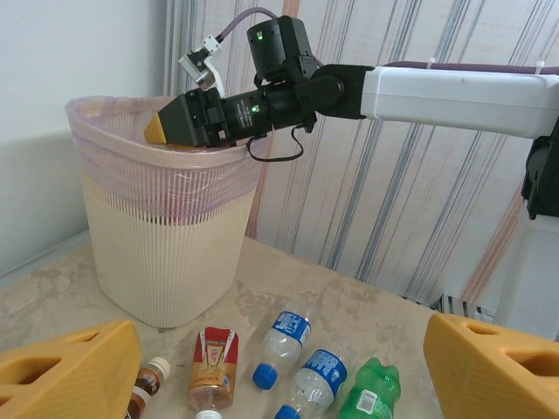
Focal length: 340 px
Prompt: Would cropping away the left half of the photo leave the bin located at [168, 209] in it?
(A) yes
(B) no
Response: (B) no

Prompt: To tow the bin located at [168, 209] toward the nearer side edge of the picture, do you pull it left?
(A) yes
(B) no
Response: (A) yes

